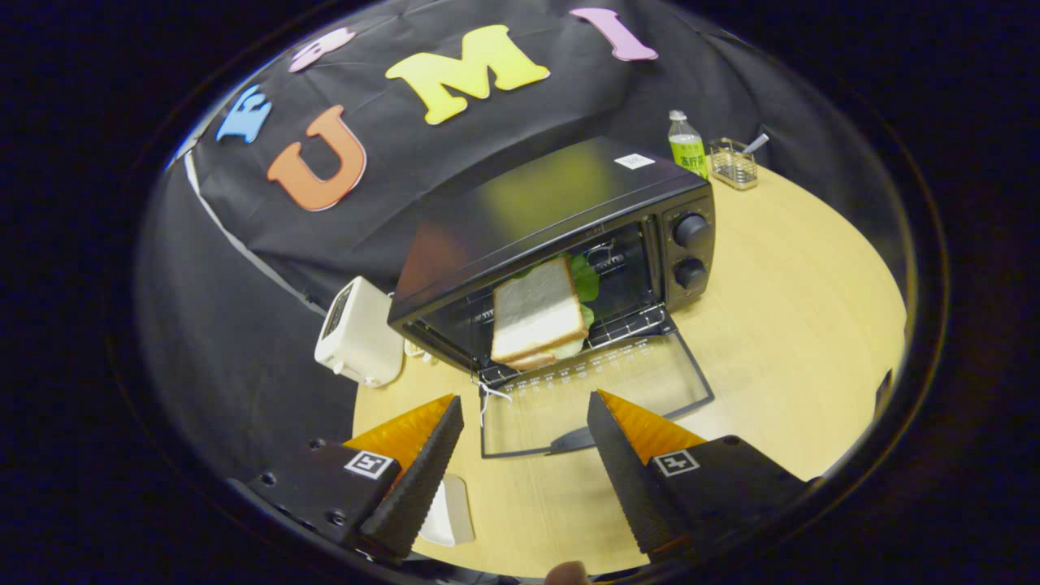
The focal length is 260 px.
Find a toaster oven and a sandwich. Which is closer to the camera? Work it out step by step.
Toaster oven: pixel (560, 243), depth ≈ 19.6 cm
Sandwich: pixel (537, 313), depth ≈ 28.0 cm
Compare the depths: 19.6 < 28.0
Answer: toaster oven
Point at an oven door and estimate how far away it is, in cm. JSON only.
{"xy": [639, 379], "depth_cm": 27.8}
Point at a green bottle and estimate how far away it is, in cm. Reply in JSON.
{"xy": [687, 146], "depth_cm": 30.1}
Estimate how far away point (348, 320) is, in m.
0.402
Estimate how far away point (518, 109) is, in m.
0.474
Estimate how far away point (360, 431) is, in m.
0.403
